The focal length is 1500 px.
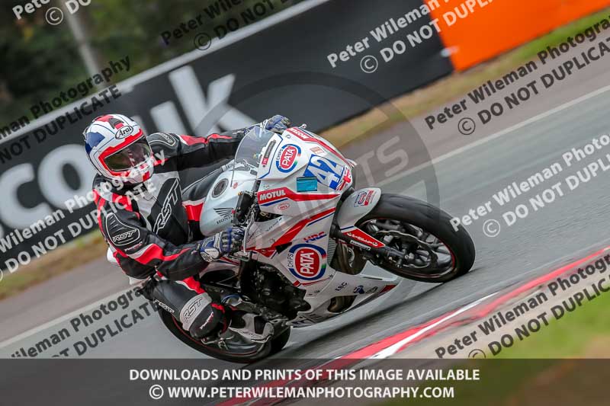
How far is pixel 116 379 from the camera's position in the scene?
40.1 feet

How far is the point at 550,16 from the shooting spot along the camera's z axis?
61.4 ft

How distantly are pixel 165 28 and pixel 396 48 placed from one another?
68.8 feet

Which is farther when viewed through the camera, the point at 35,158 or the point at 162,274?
the point at 35,158

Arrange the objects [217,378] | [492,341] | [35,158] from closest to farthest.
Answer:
[492,341] < [217,378] < [35,158]

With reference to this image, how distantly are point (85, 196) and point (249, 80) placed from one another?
2.46m

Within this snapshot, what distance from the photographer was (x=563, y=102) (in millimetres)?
15562

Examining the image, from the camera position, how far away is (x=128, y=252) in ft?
31.0

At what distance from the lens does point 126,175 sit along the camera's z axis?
9.37 meters

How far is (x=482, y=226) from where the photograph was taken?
11.6 meters

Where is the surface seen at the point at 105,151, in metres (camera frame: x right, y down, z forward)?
(-1.22, -0.31, 9.14)

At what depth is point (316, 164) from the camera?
8.60m

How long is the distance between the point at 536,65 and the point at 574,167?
220 inches

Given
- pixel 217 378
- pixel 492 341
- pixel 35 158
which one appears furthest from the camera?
pixel 35 158

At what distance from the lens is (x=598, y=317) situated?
7152 mm

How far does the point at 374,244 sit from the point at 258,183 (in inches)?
30.8

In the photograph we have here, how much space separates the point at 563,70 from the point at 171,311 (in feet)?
26.6

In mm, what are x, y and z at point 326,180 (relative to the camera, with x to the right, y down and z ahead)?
(125, -127, 8617)

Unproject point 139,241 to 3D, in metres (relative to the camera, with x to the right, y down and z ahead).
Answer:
(-1.03, 0.24, 9.35)

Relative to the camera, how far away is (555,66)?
1733 centimetres

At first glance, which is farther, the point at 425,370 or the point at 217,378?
the point at 217,378

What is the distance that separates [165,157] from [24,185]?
6961 mm

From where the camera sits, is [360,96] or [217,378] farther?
[360,96]
